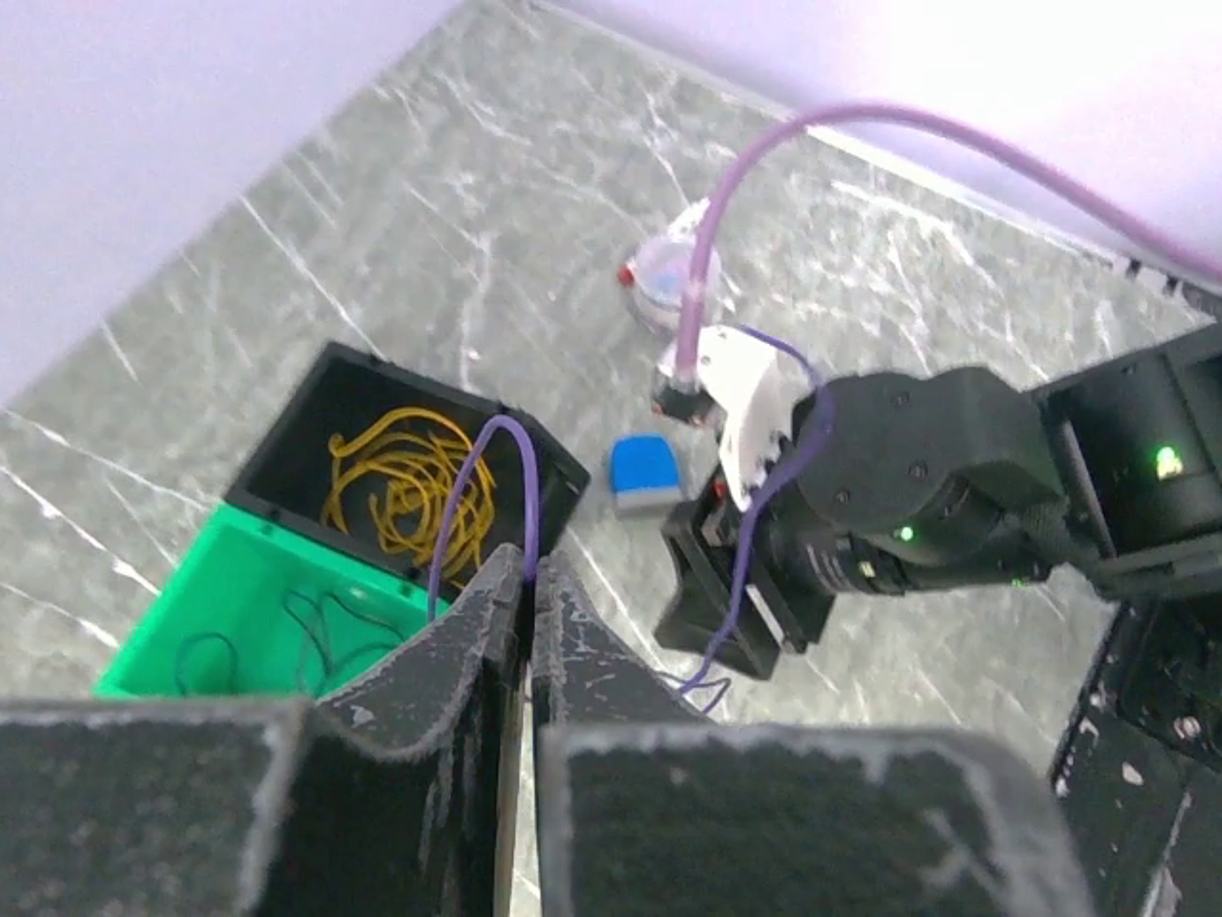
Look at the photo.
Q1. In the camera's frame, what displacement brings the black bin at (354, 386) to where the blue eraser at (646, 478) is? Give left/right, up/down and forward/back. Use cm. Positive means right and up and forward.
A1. 18.6, -5.8, 1.4

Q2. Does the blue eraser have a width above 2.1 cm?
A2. Yes.

